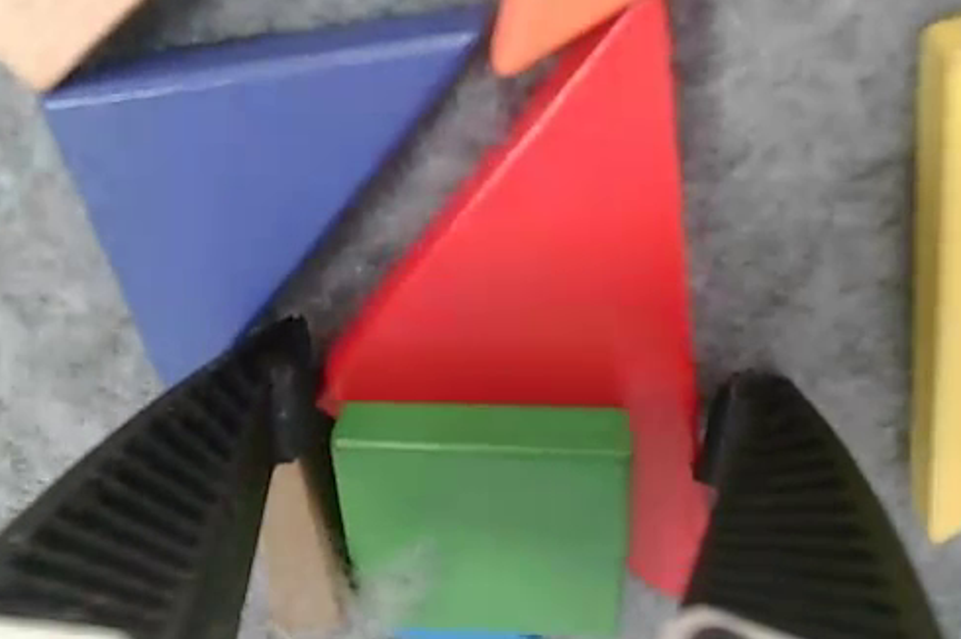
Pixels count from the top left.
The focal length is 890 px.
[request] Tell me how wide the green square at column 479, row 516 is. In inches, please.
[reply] roughly 1.5 in
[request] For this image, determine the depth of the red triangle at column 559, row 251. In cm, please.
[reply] roughly 10.2 cm
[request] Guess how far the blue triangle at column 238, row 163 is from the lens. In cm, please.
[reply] roughly 10.2 cm
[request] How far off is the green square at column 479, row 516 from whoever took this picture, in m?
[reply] roughly 0.116 m
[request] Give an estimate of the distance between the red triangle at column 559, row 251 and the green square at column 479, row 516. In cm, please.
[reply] roughly 3.9 cm
